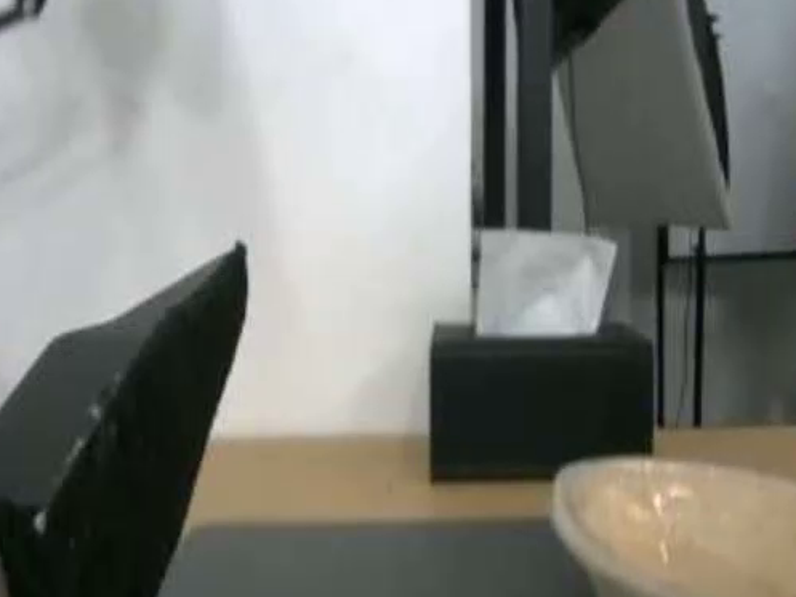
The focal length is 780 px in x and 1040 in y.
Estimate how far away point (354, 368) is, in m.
0.82
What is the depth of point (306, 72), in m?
0.81
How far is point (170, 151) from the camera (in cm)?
80.3
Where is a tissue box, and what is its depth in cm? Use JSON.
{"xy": [524, 408], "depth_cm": 67.1}
